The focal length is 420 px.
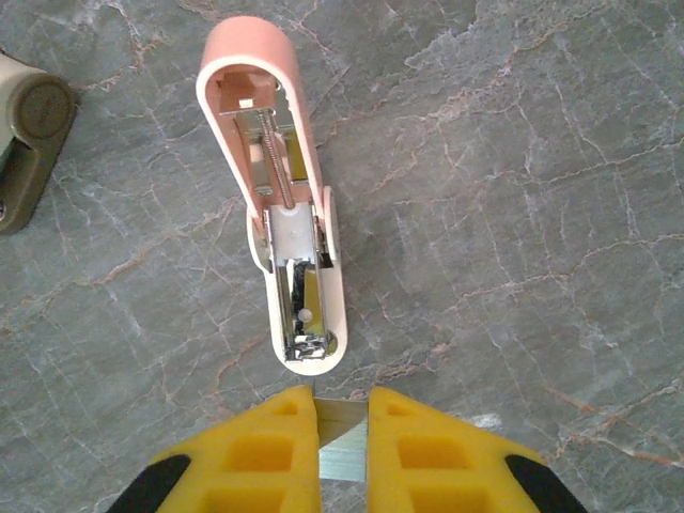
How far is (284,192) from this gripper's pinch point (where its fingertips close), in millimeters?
68

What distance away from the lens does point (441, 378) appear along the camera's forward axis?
0.157m

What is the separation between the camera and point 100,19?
6.19 inches

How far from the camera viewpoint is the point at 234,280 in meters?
0.159

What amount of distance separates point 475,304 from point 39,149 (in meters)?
0.169

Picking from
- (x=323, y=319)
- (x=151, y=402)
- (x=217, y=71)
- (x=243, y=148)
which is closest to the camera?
(x=217, y=71)

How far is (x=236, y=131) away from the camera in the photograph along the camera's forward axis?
0.107 meters

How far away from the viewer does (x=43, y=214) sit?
0.530 ft

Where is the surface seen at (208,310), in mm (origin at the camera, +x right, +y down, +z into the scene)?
(-53, 22, 160)

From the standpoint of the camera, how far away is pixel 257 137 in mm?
112

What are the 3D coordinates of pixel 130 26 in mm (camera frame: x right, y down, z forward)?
(-82, -86, 157)

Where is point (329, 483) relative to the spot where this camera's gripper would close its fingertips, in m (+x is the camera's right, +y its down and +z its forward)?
(-0.007, 0.054, 0.067)

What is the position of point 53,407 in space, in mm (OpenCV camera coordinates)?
(-116, 62, 165)

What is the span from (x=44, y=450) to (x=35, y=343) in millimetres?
43

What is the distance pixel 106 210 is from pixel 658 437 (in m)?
0.225

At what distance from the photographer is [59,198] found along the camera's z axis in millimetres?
161

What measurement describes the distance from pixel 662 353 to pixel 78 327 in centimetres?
22.2

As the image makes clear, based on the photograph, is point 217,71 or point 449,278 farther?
point 449,278

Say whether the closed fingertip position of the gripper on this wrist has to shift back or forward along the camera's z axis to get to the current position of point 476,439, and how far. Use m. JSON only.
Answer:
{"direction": "back", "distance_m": 0.025}

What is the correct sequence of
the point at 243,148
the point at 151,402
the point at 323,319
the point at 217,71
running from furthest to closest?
the point at 151,402, the point at 323,319, the point at 243,148, the point at 217,71

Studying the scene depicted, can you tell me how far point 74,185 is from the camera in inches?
6.32

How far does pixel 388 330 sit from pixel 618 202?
9.6 cm

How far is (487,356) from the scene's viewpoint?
15.5cm

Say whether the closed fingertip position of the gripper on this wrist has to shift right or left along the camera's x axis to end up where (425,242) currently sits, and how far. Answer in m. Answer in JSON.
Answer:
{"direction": "right", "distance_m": 0.029}

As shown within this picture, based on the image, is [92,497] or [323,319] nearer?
[323,319]

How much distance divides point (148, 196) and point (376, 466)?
13.8cm

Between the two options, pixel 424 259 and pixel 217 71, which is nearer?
pixel 217 71
